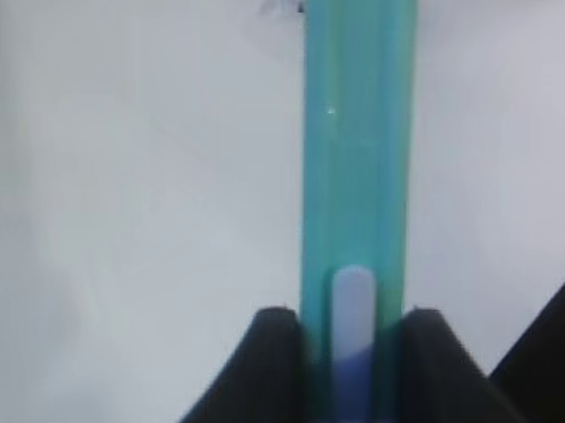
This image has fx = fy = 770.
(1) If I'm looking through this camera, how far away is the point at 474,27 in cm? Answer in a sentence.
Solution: The point at 474,27 lies at roughly 30.8cm from the camera.
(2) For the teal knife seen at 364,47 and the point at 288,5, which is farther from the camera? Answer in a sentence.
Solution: As for the teal knife seen at 364,47 and the point at 288,5, the farther away is the point at 288,5.
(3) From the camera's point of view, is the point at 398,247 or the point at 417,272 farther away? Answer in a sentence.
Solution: Of the point at 417,272 and the point at 398,247, the camera is farther from the point at 417,272.
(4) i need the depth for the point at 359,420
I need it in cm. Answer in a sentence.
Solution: As far as I can tell, the point at 359,420 is 11.1cm from the camera.
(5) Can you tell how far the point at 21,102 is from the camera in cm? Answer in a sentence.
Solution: As far as I can tell, the point at 21,102 is 30.3cm from the camera.
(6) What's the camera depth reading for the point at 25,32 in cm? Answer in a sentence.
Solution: The distance from the camera to the point at 25,32 comes out to 30.3cm.
